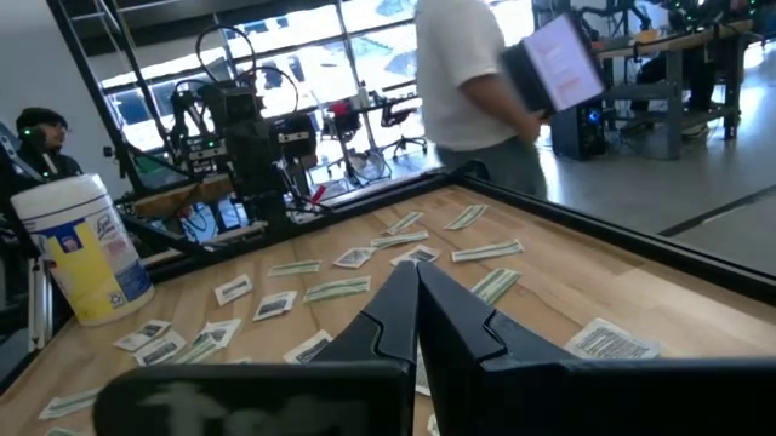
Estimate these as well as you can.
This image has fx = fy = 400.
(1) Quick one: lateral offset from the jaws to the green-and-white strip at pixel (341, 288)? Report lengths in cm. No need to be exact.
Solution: 7 left
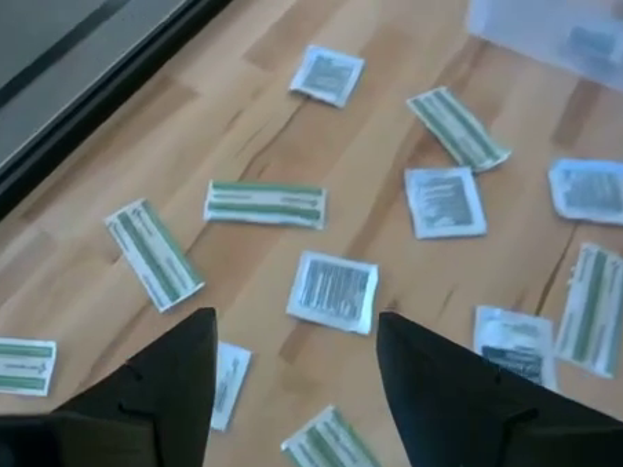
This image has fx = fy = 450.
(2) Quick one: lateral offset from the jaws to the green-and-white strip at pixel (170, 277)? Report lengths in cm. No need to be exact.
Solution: 7 left
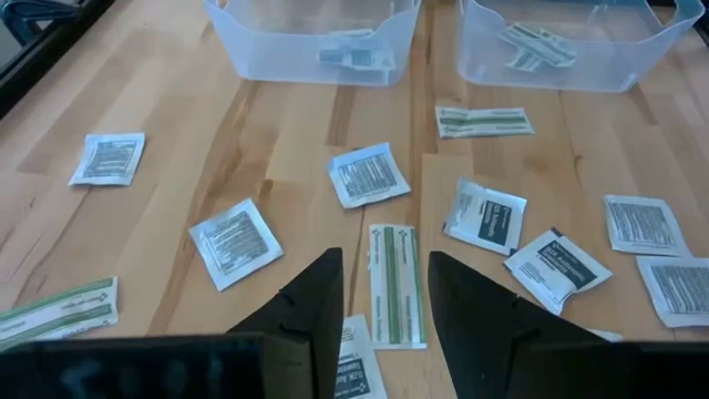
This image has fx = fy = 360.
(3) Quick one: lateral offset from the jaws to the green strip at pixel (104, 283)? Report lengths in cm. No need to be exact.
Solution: 19 left
